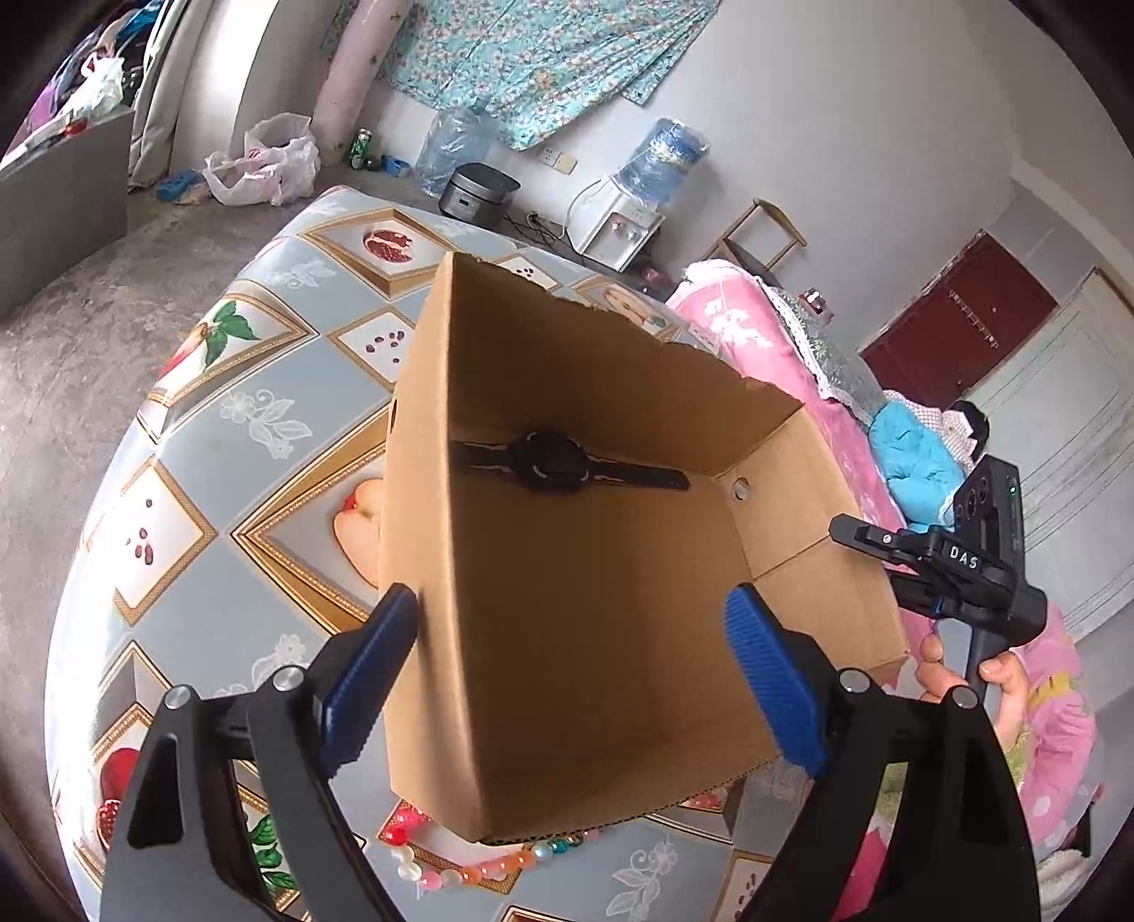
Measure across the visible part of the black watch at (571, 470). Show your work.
Physical span ≈ 3.4 cm
Opposite edges: (571, 438), (571, 492)
Span in pixels = 492 - 438 = 54 px
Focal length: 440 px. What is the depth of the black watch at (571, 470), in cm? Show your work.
Distance = focal length * physical span / span in pixels = 440 * 3.4 / 54 = 27.7 cm
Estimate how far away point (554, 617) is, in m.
0.217
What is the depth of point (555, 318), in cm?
20.9
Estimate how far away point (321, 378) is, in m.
0.227
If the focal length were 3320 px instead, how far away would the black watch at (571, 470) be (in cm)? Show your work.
Distance = focal length * physical span / span in pixels = 3320 * 3.4 / 54 = 209.0 cm
